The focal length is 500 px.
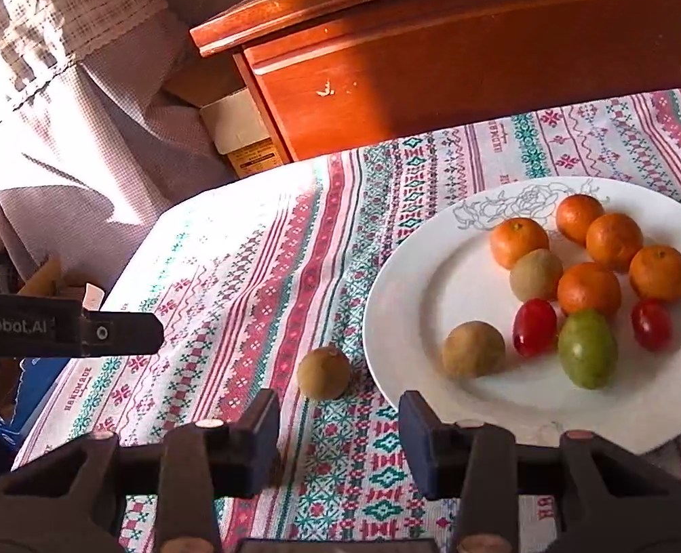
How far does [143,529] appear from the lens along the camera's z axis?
0.228m

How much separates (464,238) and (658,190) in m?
0.140

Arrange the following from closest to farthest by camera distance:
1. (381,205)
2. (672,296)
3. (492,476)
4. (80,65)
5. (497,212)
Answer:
(492,476) < (672,296) < (497,212) < (381,205) < (80,65)

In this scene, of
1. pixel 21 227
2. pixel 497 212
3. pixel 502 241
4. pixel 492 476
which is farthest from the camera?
pixel 21 227

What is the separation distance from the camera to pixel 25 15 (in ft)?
1.527

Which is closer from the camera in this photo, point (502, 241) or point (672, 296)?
point (672, 296)

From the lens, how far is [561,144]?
35.3cm

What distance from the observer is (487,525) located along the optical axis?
62 millimetres

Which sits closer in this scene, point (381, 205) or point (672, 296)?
point (672, 296)

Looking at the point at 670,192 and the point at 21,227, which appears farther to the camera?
the point at 21,227

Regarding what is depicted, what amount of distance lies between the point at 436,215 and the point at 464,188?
5.2 cm

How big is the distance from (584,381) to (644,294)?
2.33 inches

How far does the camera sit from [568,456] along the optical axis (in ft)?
0.253

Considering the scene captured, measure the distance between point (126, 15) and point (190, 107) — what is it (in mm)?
160

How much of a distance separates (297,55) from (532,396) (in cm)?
34.0

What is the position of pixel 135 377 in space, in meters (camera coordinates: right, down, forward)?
(-0.143, 0.071, 0.329)

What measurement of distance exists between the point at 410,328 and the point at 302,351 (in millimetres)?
68

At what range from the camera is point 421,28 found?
1.213 ft

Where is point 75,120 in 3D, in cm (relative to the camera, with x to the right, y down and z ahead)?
(-32.8, -19.5, 54.5)

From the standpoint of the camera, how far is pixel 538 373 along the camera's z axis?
219mm

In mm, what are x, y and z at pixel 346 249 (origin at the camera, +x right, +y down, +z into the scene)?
(4, -19, 352)

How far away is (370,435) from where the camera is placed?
234mm

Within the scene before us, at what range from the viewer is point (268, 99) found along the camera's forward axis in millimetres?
452
